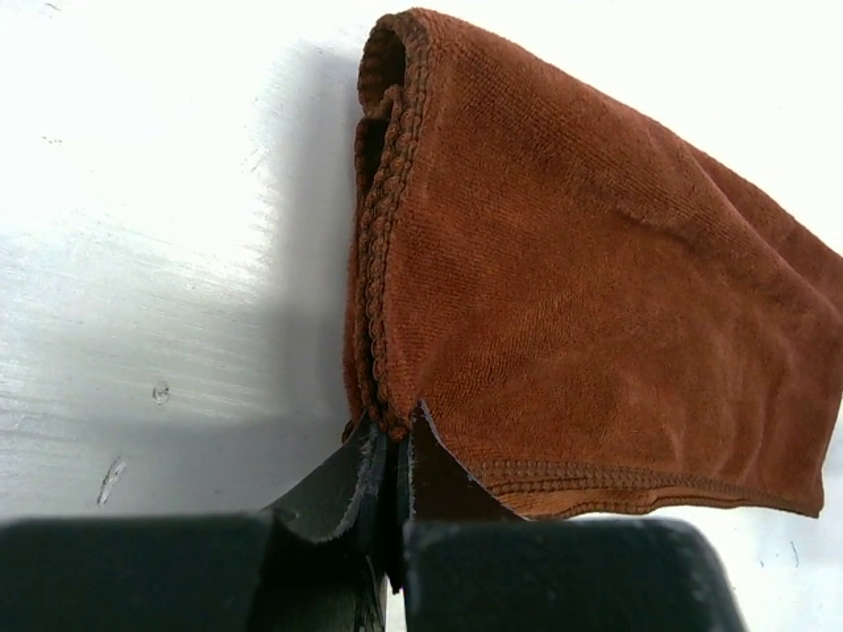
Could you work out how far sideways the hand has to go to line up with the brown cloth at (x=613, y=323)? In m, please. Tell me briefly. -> Best guess: 0.076 m to the right.
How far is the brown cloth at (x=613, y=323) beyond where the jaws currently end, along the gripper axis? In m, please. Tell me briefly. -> About 0.044 m, forward only.
